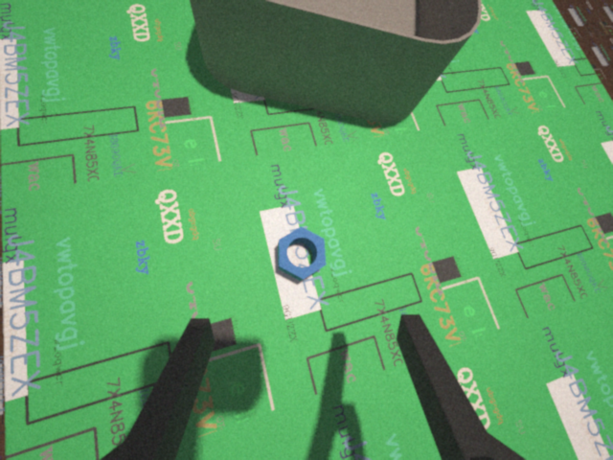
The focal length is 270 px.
camera-to-nut @ (311, 243) distance (centimeters): 19.5
distance between pixel (540, 214) and the nut @ (311, 243) (centimeters): 21.8
pixel (603, 162) distance to camera (centimeters): 27.7
estimated 3D distance, pixel (418, 438) to pixel (603, 162) (centimeters): 32.4
